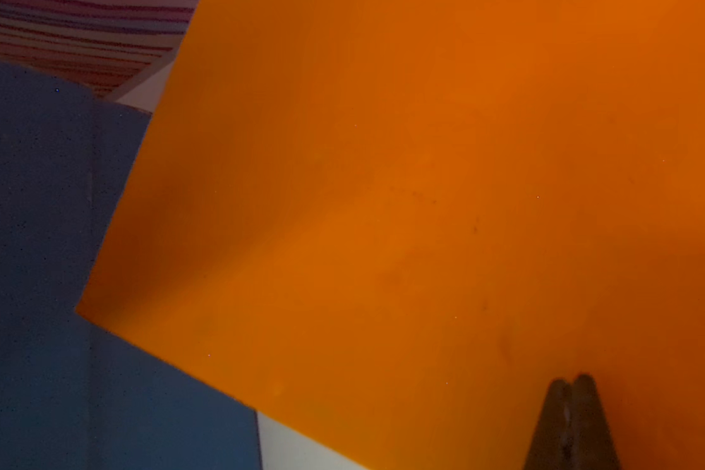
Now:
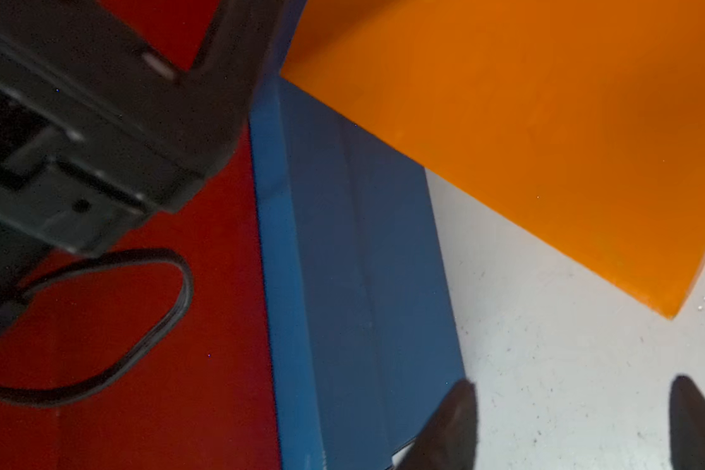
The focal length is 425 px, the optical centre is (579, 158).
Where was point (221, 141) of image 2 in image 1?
moved
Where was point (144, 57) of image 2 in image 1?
moved
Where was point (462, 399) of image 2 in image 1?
on the gripper
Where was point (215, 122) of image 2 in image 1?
moved
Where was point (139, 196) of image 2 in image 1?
moved
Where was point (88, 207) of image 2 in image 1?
moved
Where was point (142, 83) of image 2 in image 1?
moved
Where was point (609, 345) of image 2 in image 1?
out of view
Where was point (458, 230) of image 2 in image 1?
out of view
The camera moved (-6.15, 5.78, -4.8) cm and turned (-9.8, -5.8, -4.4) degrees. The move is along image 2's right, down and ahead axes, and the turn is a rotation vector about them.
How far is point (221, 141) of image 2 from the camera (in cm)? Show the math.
Same point in image 1: it moved, so can't triangulate
Depth ≈ 10.8 cm
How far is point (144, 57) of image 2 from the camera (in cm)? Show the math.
Same point in image 1: it moved, so can't triangulate
Depth ≈ 10.0 cm
